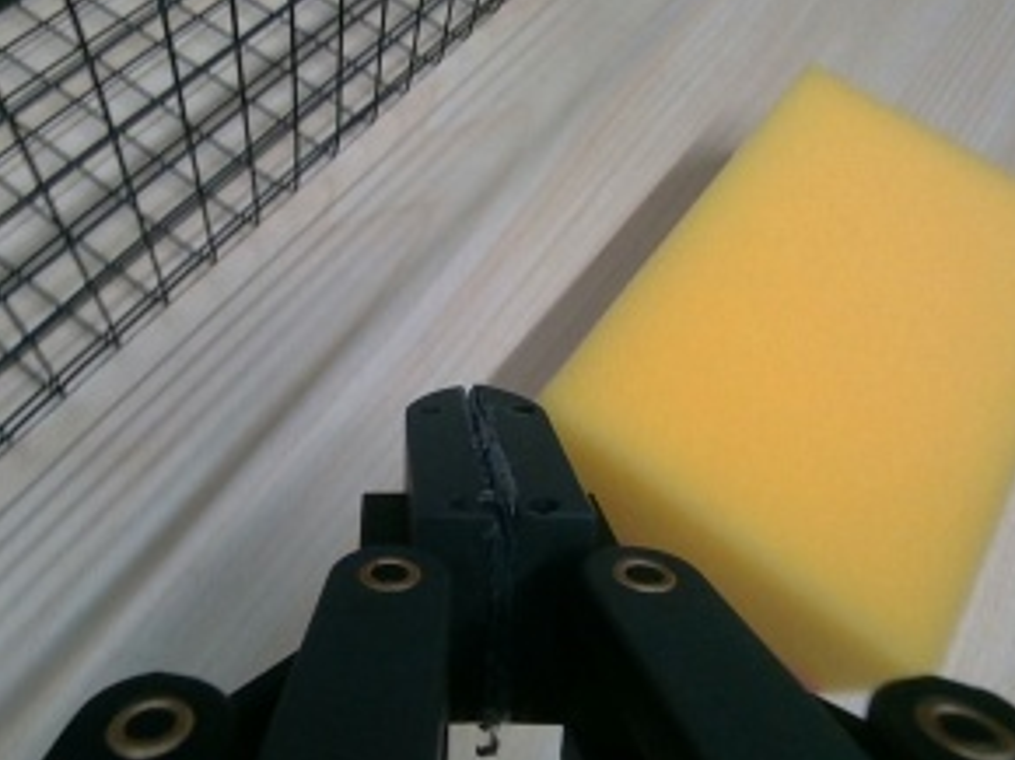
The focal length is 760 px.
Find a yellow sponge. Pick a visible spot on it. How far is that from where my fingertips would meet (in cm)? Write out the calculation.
Where the fingertips would meet: at (467, 450), depth ≈ 11.4 cm
Yellow sponge: at (796, 397), depth ≈ 12.5 cm
Ahead = object depth - fingertip depth = 12.5 - 11.4 = 1.1 cm
Right of the fingertips ≈ 5.5 cm
Down from the fingertips ≈ -0.8 cm
Distance = √(ahead² + right² + down²) = √(1.1² + 5.5² + (-0.8)²) = 5.7 cm
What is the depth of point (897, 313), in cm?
13.4
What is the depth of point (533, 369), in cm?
15.9
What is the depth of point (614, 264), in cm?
17.1
